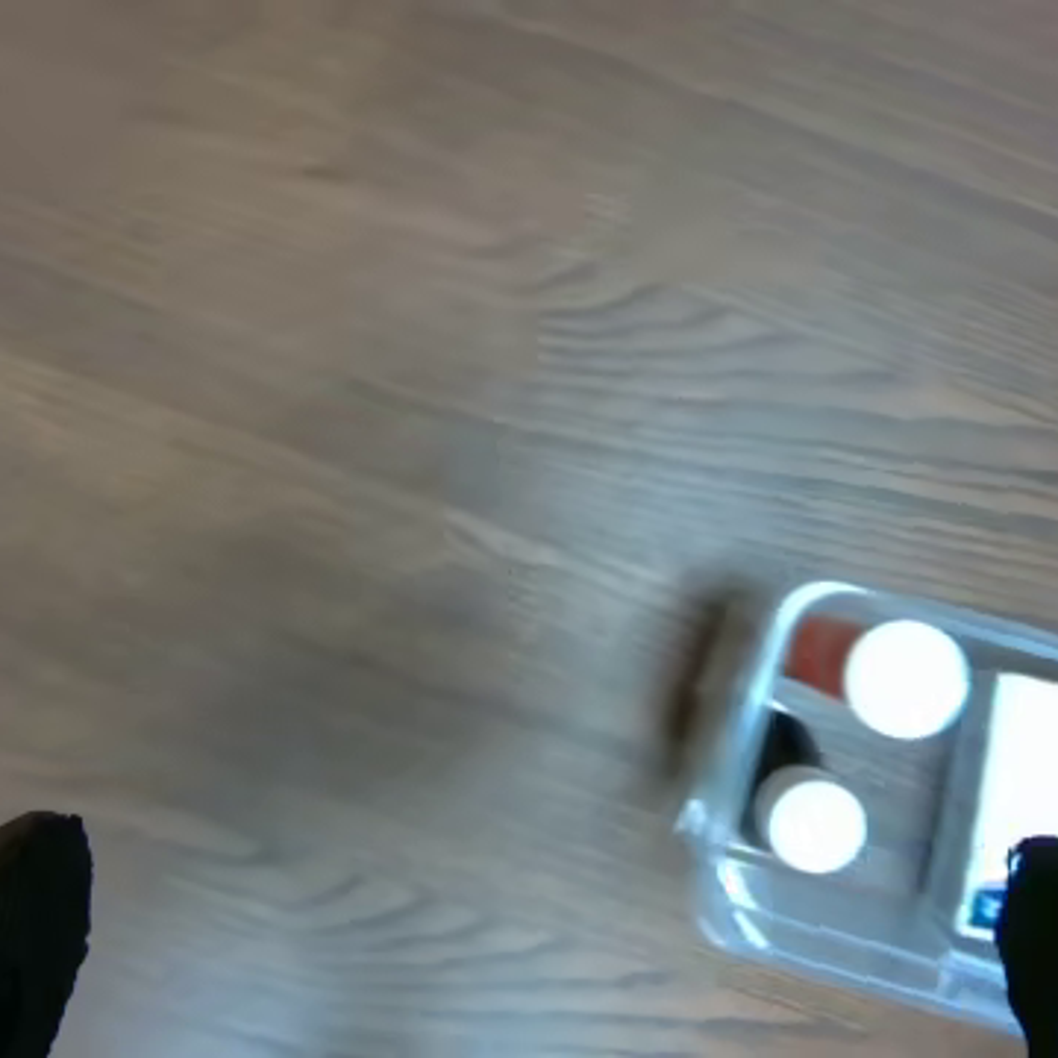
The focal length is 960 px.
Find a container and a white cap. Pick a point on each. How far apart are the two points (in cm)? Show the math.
Container: at (862, 924), depth ~ 42.2 cm
White cap: at (906, 665), depth ~ 28.1 cm
Offset across the image ~ 13.9 cm
Depth offset = 42.2 - 28.1 = 14.1 cm
Straight-line distance = sqrt(offset across the image**2 + depth offset**2) = sqrt(13.9**2 + 14.1**2) = 19.8 cm
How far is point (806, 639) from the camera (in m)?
0.33
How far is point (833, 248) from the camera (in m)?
0.42
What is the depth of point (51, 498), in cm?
40.2
